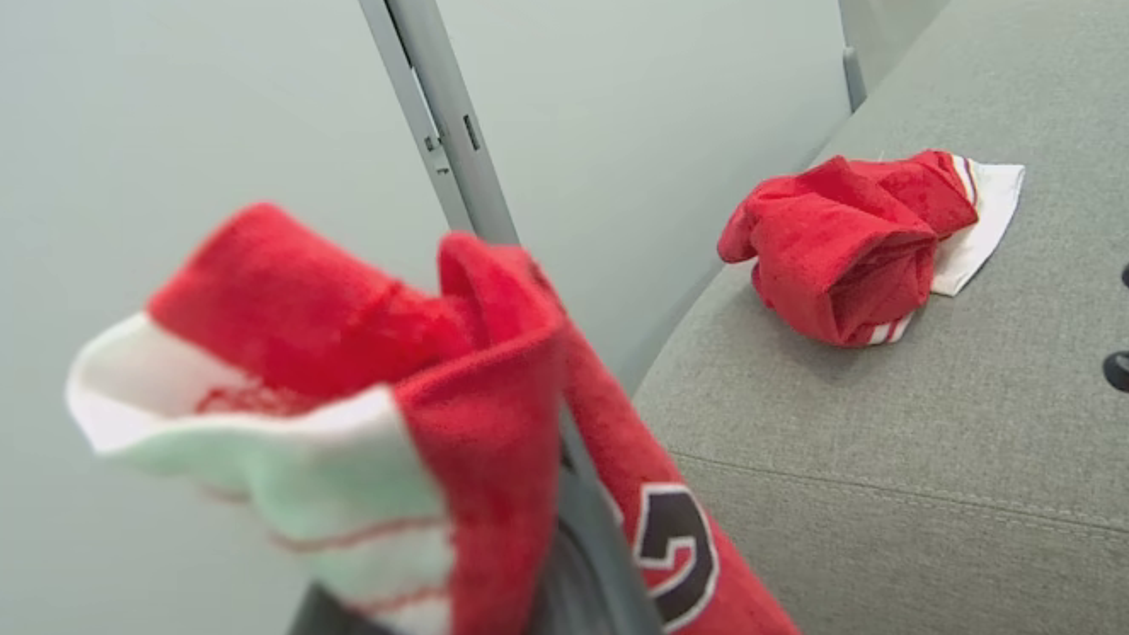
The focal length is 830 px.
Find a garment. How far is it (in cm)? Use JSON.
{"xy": [869, 234], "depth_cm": 43.8}
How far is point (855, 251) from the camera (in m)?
0.437
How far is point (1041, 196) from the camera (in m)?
0.539
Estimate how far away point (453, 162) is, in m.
0.784
